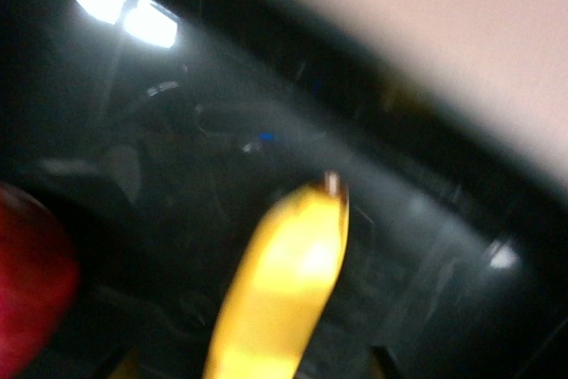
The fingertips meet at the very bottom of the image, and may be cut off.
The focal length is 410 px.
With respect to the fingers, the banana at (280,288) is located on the right.
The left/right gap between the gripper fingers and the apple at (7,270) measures seventy-eight millimetres to the left.
